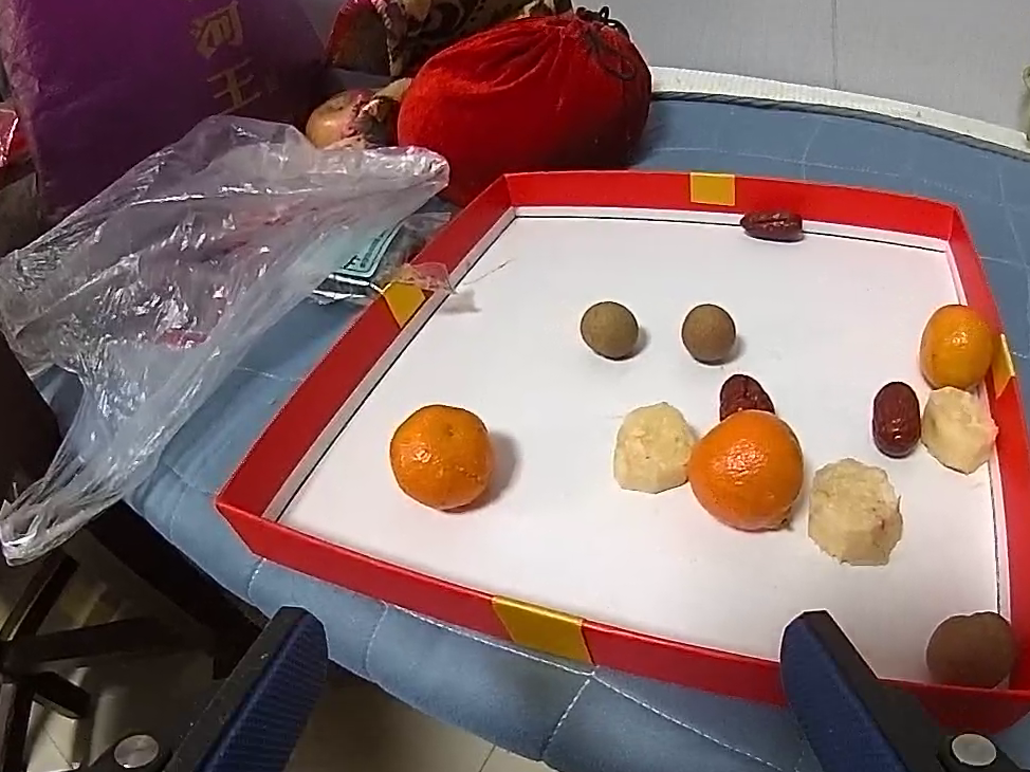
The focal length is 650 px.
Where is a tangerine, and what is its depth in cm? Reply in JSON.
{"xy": [747, 462], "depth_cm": 17.6}
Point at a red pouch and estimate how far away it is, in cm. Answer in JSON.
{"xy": [535, 90], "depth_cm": 34.3}
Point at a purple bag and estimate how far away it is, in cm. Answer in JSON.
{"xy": [148, 10], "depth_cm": 31.0}
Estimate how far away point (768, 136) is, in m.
0.385
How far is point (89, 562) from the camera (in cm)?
35.4
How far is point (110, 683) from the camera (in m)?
0.598
